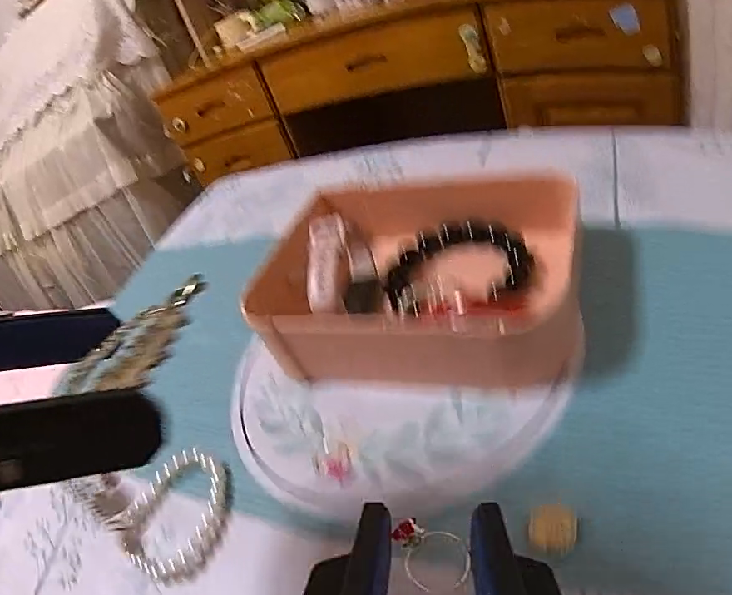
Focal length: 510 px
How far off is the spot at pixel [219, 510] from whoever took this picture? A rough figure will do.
0.24 meters.
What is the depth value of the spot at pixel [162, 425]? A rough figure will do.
0.11 meters.
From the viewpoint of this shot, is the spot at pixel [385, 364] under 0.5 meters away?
Yes.
